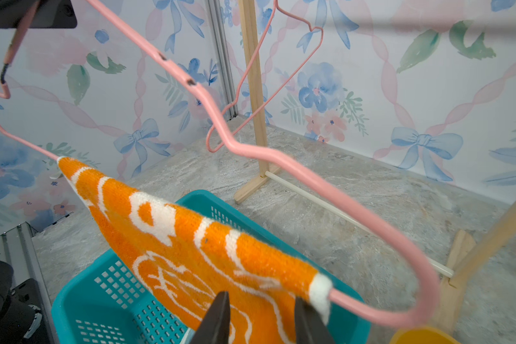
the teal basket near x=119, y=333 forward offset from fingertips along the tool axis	5.5in
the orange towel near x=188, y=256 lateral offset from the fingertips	Left by 1.8in
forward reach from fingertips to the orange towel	1.1in
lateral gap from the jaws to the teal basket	Left by 9.2in
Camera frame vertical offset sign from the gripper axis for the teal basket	Down
